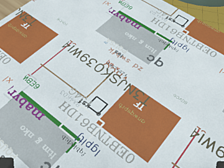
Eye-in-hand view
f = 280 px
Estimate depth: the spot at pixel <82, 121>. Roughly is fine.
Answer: It's about 6 inches away.
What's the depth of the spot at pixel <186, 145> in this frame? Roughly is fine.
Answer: About 6 inches.
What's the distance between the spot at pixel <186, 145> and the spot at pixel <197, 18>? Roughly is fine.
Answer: That's roughly 4 inches.
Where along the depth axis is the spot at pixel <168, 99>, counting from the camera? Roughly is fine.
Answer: Approximately 7 inches.
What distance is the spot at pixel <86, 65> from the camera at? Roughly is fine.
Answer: The spot at pixel <86, 65> sits about 7 inches away.
